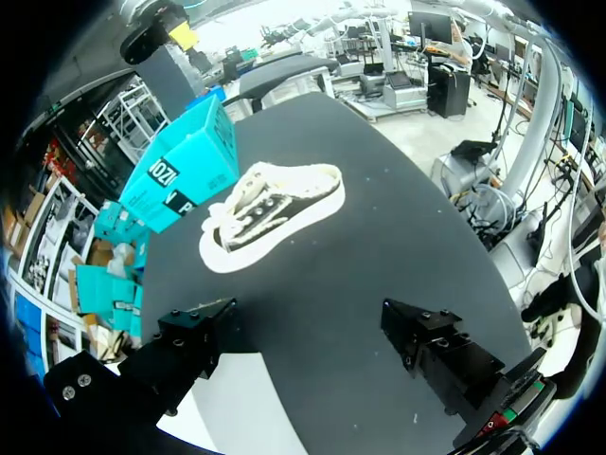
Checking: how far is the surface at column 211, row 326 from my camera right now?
70 mm.

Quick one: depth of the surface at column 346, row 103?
1954 mm.

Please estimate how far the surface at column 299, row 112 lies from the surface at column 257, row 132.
151 mm.

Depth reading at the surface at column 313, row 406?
180 mm.

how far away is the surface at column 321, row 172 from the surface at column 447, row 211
219 mm.

